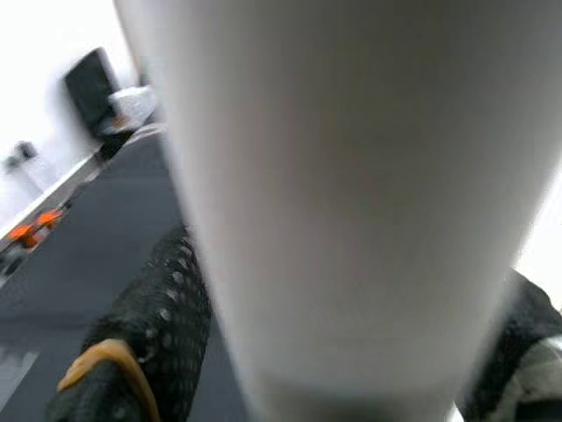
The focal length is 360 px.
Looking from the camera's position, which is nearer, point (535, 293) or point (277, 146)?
point (277, 146)

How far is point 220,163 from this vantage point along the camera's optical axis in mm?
42

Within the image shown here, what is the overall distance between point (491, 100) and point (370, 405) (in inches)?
1.87

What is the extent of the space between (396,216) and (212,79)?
2.5cm

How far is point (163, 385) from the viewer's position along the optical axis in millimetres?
59

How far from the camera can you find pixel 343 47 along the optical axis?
1.37 inches

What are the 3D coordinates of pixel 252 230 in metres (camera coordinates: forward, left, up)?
(0.045, 0.004, -0.003)

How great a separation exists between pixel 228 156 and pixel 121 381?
0.036 meters

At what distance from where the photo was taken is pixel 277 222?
4.3 centimetres

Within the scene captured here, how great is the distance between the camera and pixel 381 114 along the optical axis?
0.037m

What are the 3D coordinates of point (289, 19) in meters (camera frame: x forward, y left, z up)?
(0.035, -0.001, 0.018)

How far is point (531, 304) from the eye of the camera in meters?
0.057

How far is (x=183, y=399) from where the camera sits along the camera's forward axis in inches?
2.56

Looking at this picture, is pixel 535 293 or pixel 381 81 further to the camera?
pixel 535 293

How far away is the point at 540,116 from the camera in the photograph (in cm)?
3.8

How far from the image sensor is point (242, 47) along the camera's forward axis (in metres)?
0.036

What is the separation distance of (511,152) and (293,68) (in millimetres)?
26

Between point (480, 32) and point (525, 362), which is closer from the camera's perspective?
point (480, 32)

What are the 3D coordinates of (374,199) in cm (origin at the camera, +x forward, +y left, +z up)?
(4.0, -1.0, 0.1)

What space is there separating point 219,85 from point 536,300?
0.201ft
